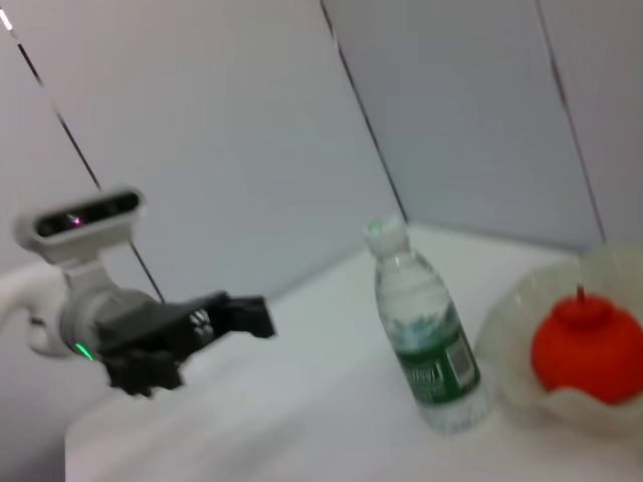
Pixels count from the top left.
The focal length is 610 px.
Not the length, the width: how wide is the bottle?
0.059 m wide.
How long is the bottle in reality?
0.183 m or so.
